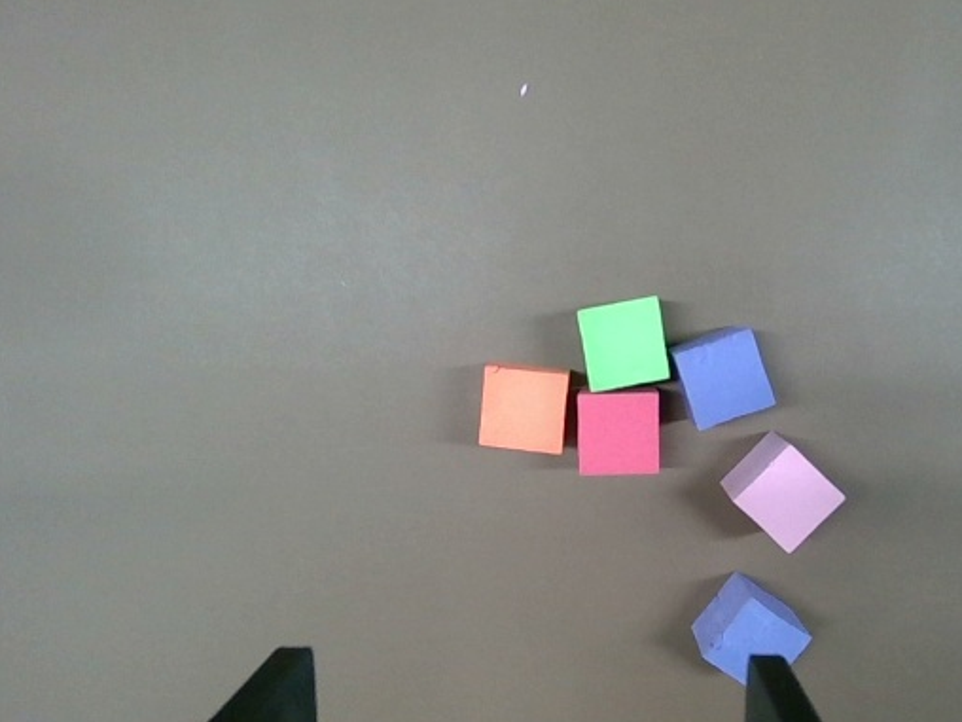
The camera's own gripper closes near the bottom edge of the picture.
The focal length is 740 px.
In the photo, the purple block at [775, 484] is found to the right of the gripper.
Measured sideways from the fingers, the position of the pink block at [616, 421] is 3.8 centimeters right.
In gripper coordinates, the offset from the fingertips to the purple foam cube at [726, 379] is 11.8 centimeters right, 5.5 centimeters up and 37.9 centimeters forward.
